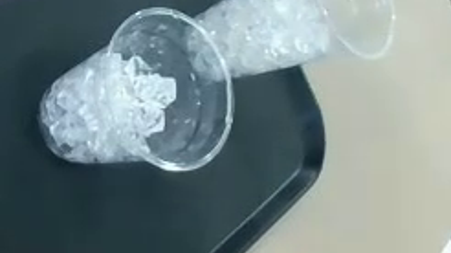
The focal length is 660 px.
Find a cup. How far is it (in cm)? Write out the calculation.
Location: (151, 98)
Edges: (57, 79), (232, 96)
Size in pixels = √((232 - 57)² + (96 - 79)²) = 176 px
True size ≈ 10.8 cm
Distance from the camera = focal length · true size / size in pixels = 660 · 10.8 / 176 = 40.5 cm
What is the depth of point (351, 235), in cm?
61.5
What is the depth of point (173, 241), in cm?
48.4
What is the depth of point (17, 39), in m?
0.44
